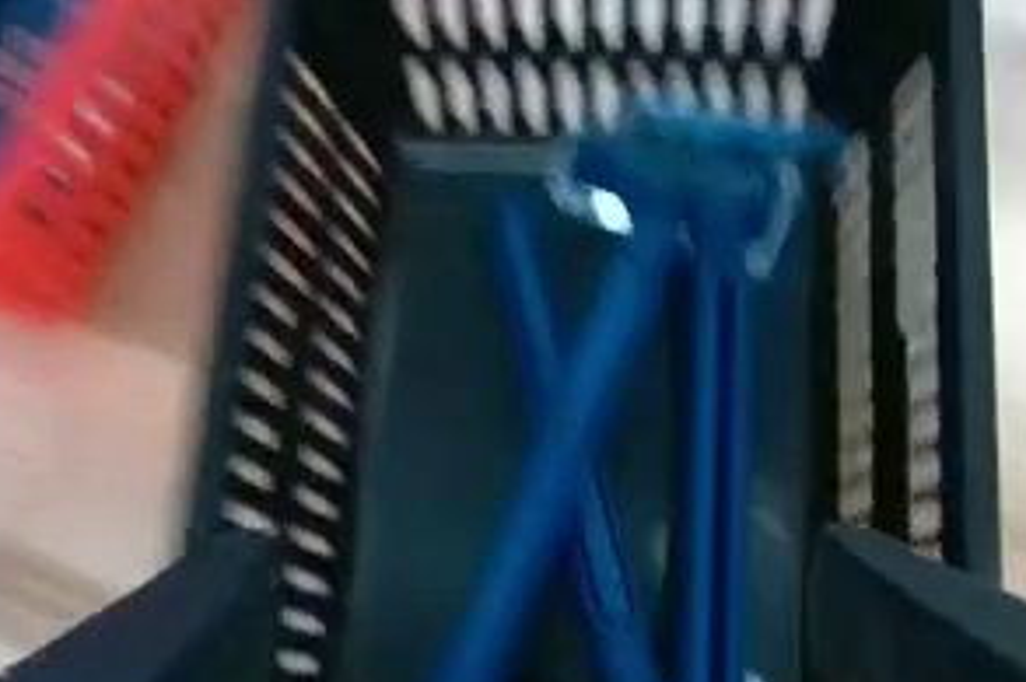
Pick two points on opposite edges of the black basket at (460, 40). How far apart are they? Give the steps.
Physical size ≈ 11.1 cm
Edges: (204, 422), (993, 482)
Size in pixels = sqrt((993 - 204)^2 + (482 - 422)^2) = 791 px
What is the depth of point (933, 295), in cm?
17.0
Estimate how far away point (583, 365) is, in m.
0.195
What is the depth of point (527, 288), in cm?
20.9
